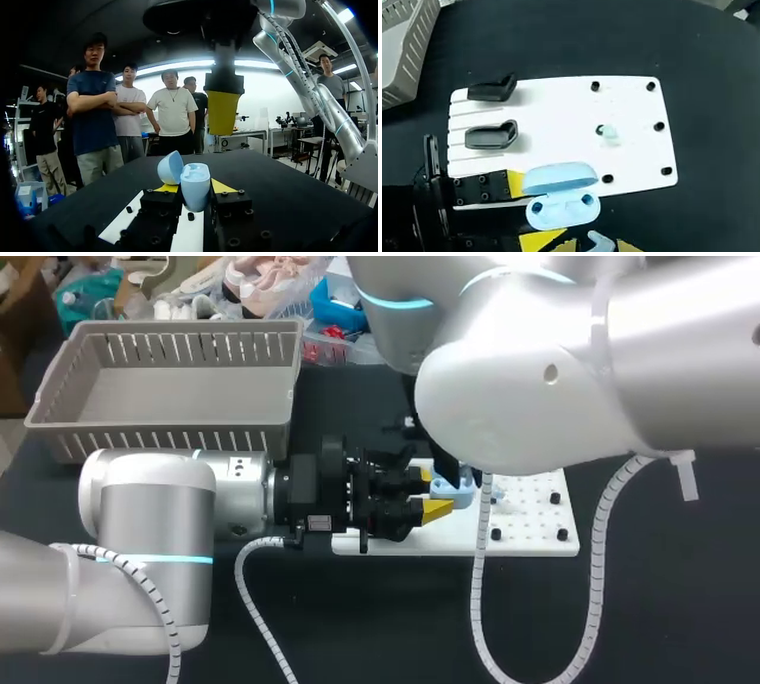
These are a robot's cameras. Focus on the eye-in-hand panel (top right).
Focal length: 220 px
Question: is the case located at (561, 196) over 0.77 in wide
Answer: Yep

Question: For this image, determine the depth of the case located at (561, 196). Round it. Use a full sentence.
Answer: The estimated depth of the case located at (561, 196) from the camera is 5 in.

